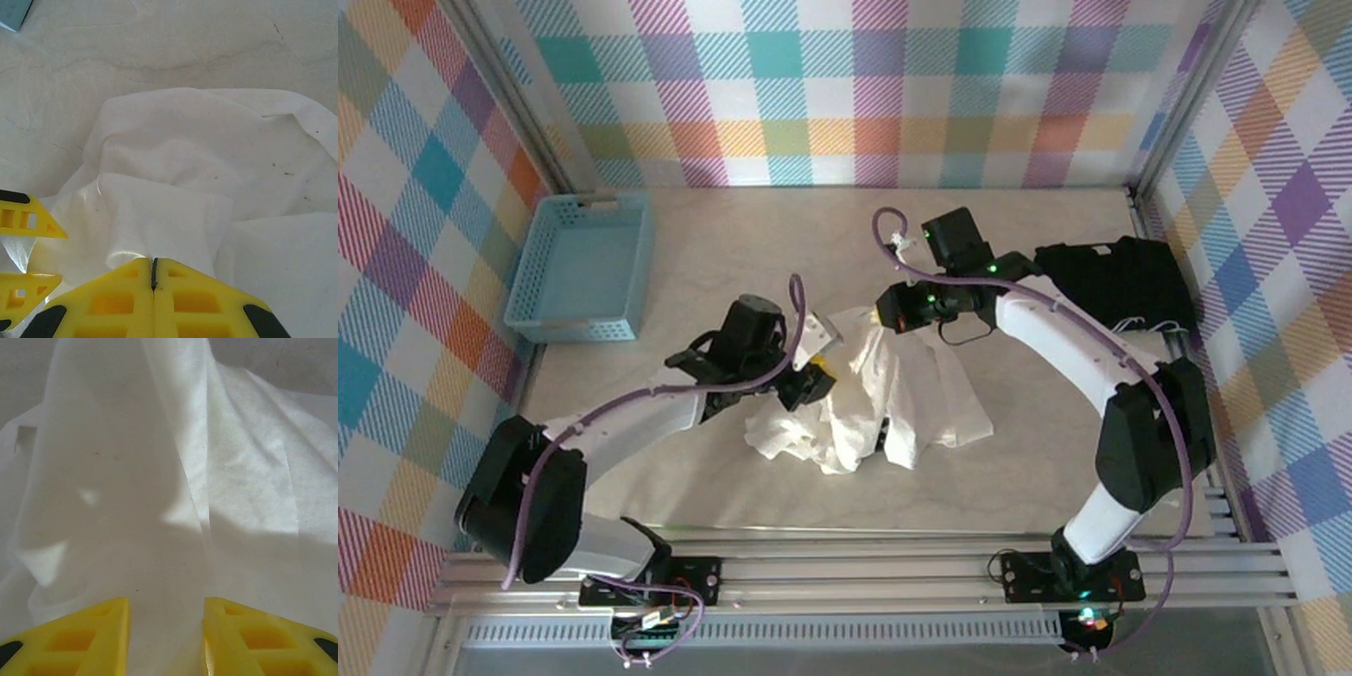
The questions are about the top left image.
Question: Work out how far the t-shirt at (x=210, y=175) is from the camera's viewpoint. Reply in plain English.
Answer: Roughly 22.5 centimetres from the viewpoint.

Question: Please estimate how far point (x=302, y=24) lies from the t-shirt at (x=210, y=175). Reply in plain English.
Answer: Roughly 15.6 centimetres in a straight line.

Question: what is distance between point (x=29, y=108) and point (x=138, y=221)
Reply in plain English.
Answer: They're about 28.9 centimetres apart.

